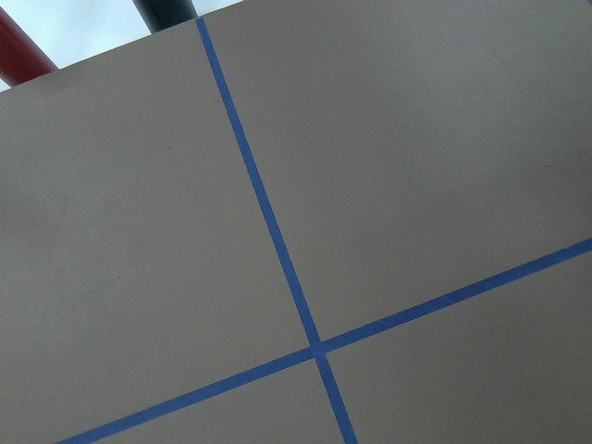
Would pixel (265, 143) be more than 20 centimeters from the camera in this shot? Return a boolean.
True

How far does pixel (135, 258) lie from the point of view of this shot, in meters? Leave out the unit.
0.416

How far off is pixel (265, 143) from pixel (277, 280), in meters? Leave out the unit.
0.143

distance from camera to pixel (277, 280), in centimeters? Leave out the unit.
39.4

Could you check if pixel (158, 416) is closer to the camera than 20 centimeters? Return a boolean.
False

